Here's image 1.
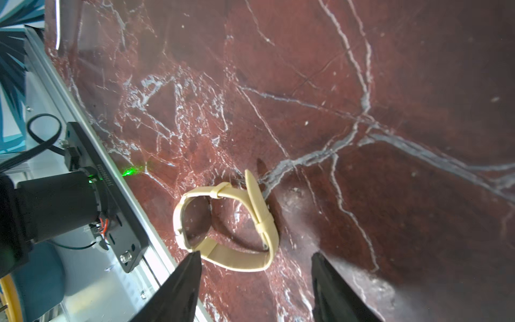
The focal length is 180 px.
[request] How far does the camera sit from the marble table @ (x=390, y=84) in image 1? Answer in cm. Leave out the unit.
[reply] 7.8
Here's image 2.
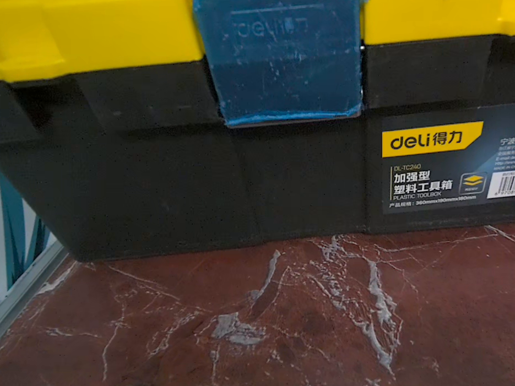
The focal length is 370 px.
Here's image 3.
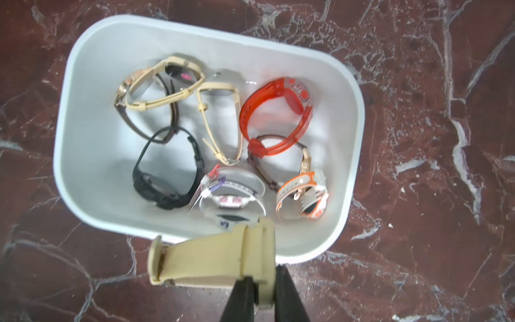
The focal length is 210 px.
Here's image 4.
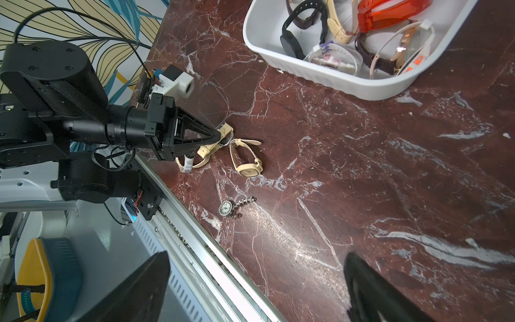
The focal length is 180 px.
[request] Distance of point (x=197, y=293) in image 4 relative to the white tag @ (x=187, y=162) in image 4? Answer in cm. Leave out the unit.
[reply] 21.9
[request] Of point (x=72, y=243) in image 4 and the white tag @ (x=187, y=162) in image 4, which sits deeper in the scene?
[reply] point (x=72, y=243) in image 4
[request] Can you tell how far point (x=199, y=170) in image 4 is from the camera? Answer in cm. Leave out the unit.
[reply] 36.9
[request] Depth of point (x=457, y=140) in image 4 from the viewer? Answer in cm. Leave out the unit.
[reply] 18.8
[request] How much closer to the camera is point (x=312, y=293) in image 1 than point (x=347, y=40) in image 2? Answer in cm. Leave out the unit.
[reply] 3.3
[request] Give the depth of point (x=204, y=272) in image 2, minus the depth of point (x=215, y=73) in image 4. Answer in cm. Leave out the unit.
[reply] -13.5
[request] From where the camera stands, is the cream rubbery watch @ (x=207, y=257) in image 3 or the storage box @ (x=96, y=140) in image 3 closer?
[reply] cream rubbery watch
